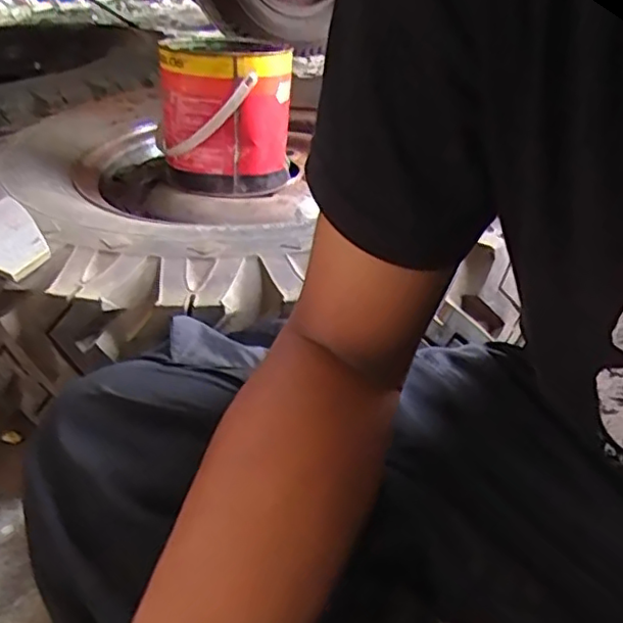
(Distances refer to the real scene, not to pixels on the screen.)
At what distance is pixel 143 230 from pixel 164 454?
11.78 inches

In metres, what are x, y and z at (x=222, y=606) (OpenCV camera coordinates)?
(-0.038, 0.124, 0.276)

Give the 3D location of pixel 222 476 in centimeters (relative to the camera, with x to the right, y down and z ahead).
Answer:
(-4.4, 8.1, 32.0)

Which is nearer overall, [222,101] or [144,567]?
[144,567]

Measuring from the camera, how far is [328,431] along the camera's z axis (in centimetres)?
33.1

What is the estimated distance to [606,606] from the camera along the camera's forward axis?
1.196ft

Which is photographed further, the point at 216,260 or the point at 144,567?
the point at 216,260

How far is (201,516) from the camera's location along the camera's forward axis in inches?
12.17

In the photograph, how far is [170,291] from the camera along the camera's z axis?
0.529 meters

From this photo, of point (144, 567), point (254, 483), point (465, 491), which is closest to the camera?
point (254, 483)

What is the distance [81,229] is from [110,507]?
33.2 centimetres

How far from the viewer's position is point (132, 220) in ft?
2.066

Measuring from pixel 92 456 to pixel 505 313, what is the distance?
1.310 ft

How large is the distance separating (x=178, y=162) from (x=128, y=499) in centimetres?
48.1

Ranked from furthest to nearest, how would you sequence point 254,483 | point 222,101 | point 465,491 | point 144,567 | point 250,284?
point 222,101
point 250,284
point 465,491
point 144,567
point 254,483

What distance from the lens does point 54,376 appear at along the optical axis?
592 mm

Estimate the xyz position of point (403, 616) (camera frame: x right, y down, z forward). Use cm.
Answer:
(4.9, 16.1, 34.7)

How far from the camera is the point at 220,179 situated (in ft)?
2.474

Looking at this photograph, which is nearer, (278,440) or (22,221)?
(278,440)

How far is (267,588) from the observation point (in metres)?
0.285

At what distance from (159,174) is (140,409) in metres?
0.496

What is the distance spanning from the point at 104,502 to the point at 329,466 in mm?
127

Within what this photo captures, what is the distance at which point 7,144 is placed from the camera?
79.4 cm
